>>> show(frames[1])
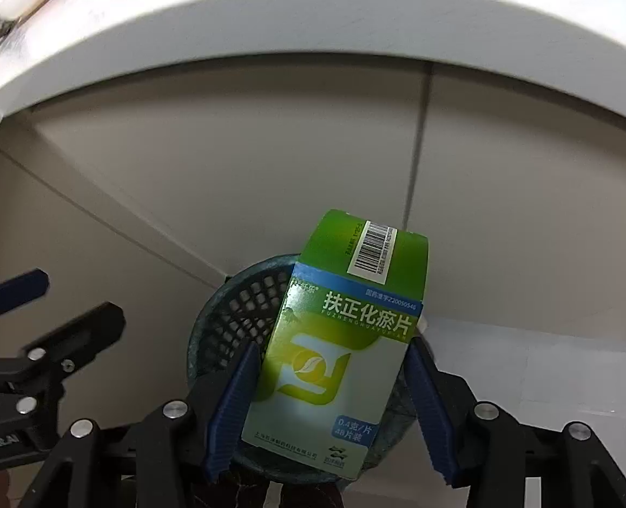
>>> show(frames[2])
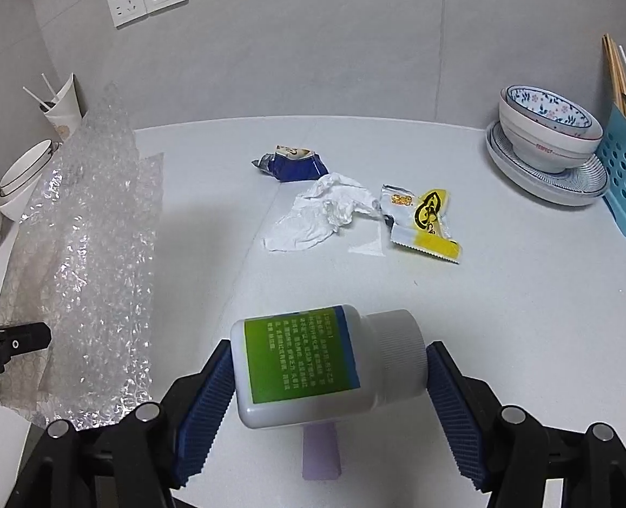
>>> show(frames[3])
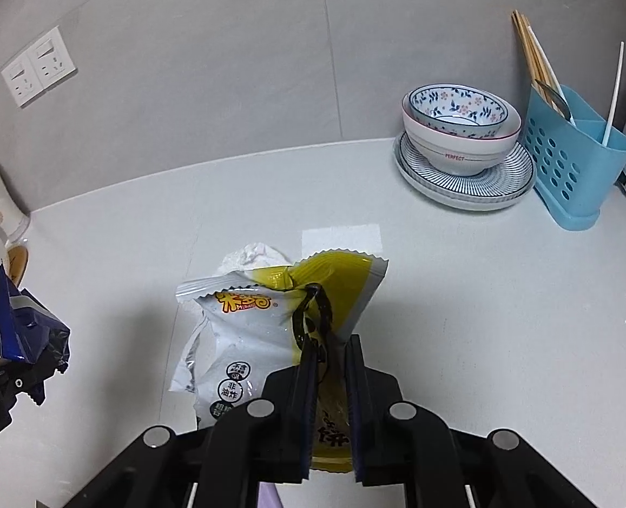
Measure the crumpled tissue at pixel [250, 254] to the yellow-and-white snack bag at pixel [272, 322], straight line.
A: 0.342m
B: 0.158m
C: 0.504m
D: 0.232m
D
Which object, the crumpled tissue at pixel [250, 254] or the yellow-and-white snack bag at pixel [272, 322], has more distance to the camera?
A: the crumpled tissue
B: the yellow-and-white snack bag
A
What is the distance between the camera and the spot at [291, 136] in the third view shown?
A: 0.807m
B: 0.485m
B
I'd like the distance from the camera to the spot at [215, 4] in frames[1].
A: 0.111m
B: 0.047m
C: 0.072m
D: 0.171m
A
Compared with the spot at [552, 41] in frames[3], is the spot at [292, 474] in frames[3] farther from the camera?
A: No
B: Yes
A
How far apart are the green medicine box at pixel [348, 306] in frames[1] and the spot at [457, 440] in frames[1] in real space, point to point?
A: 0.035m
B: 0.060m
B
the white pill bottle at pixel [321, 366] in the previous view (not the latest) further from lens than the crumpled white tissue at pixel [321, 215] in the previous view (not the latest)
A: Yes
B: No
B
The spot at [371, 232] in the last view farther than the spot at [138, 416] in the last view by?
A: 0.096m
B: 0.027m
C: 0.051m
A
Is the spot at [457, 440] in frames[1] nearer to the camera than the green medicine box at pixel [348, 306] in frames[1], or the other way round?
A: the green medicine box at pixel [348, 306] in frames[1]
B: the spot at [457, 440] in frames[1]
B
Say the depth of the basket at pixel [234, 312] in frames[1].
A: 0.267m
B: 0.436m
B
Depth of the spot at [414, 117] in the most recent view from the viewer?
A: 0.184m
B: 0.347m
B
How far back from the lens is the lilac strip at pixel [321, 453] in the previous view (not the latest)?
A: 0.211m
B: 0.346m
A
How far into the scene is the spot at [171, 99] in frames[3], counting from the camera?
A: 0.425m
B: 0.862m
A
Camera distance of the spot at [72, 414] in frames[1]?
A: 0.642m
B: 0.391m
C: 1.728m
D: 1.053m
B
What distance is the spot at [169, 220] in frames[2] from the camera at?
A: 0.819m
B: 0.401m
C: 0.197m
B
